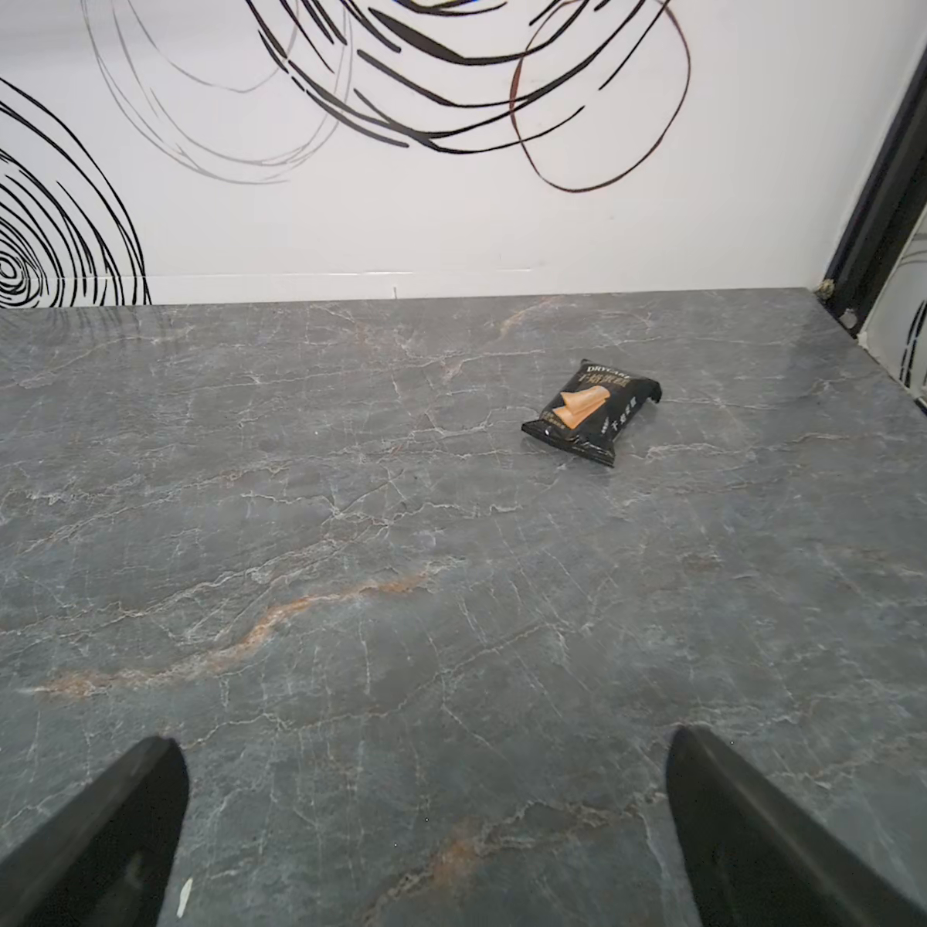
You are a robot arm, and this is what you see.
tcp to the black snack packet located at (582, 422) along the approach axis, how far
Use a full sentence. The black snack packet located at (582, 422) lies ahead of the gripper tips, along the gripper axis, by 7.9 inches.
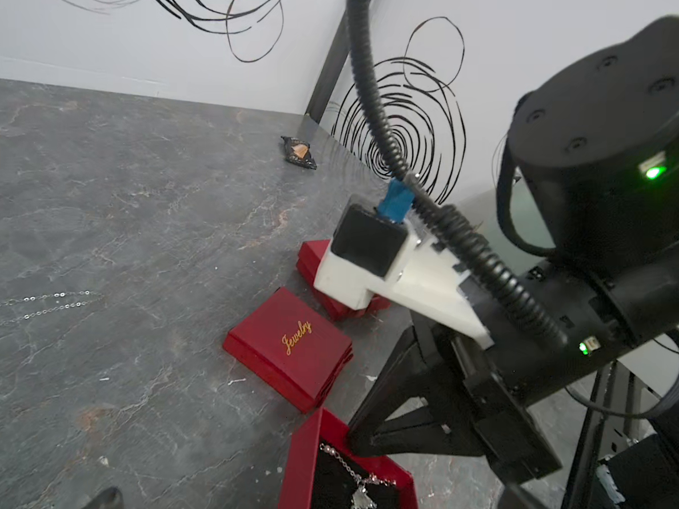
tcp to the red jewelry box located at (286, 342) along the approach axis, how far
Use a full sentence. The red jewelry box located at (286, 342) lies ahead of the gripper tips, along the gripper axis, by 8.0 inches.
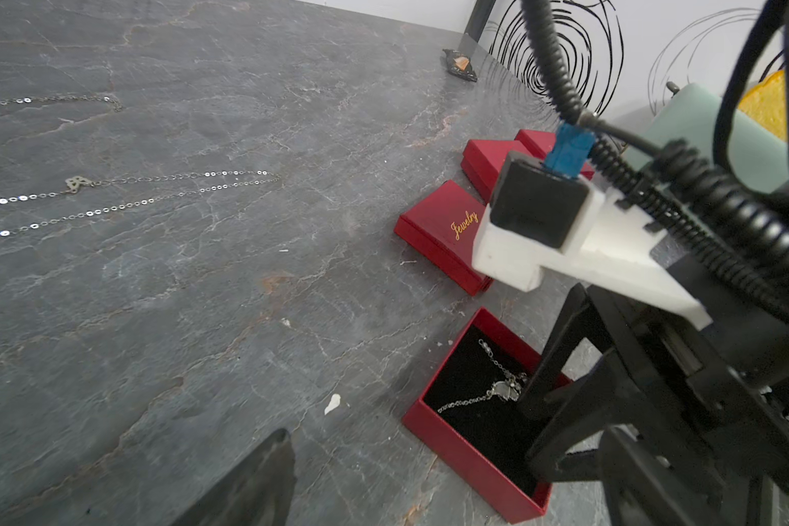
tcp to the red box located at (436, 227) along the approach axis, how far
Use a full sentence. The red box located at (436, 227) lies ahead of the gripper tips, along the gripper axis, by 7.9 inches.
